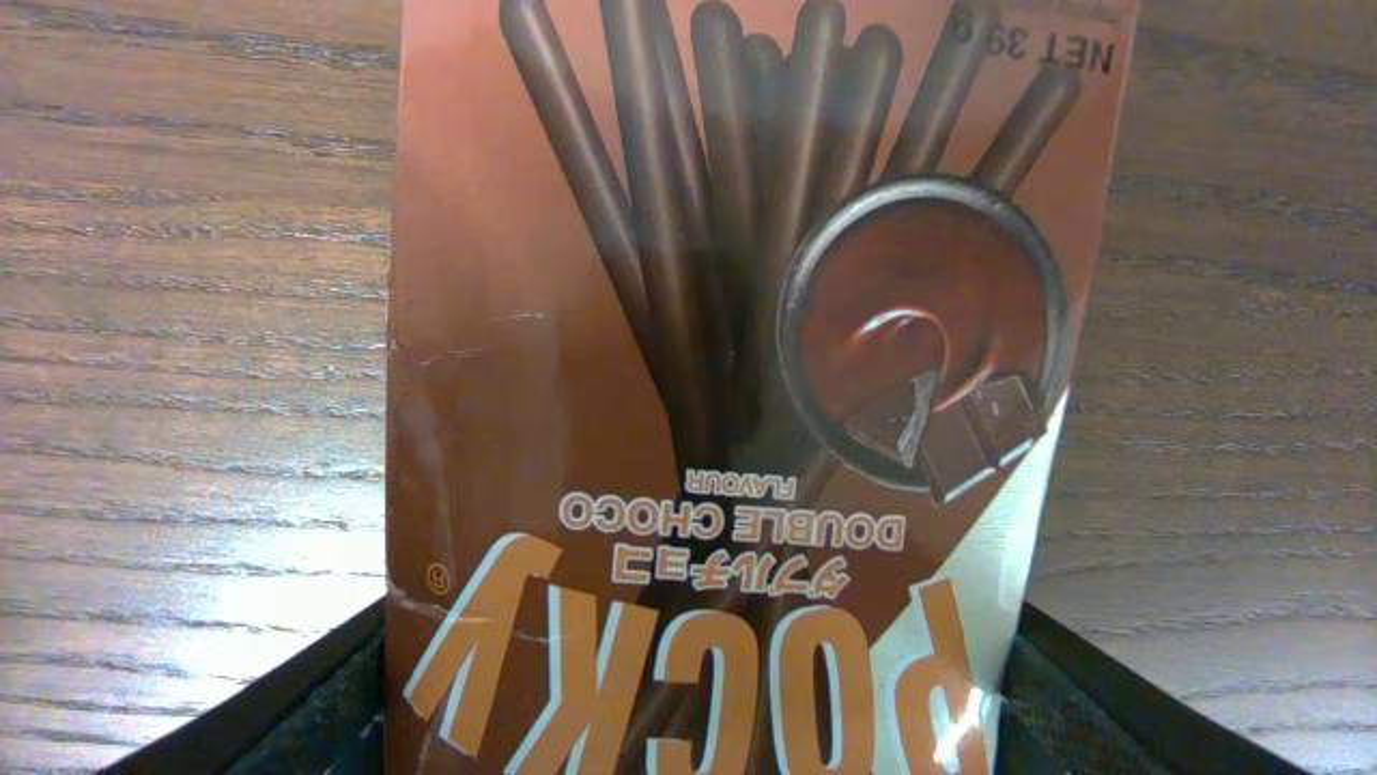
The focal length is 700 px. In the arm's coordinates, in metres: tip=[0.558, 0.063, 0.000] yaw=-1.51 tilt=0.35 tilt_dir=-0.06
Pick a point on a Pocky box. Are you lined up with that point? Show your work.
Pocky box: at (754, 196)
Going straight down, the gripper lands at: (680, 641)
Gap right in the image ~ 0.006 m
Gap up in the image ~ 0.056 m
Image right, in the arm's axes = (cos(yaw), sin(yaw)) = (cos(-1.51), sin(-1.51)) = (0.061, -0.998)
Image up, in the arm's axes = (-sin(yaw), cos(yaw)) = (0.998, 0.061)
Move = gap right * image right + gap up * image up = 0.006 * (0.061, -0.998) + 0.056 * (0.998, 0.061) = (0.056, -0.003) m
Target = tip + move = (0.558, 0.063) + (0.056, -0.003) = (0.614, 0.060) m
Length of the move = sqrt(0.056**2 + (-0.003)**2) = 0.056 m
Lined up (within 0.02 m)? 0.056 >= 0.02, so no
